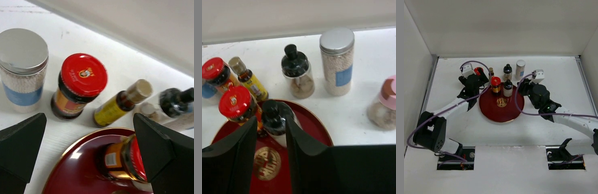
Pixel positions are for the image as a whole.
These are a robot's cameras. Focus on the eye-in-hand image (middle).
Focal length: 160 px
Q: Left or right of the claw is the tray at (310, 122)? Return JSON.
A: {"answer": "right"}
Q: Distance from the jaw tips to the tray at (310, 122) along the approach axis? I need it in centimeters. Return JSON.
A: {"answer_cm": 11.2}
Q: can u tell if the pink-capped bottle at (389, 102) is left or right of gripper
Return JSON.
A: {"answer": "right"}
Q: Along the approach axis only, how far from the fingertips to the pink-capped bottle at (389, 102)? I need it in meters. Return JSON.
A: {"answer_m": 0.071}
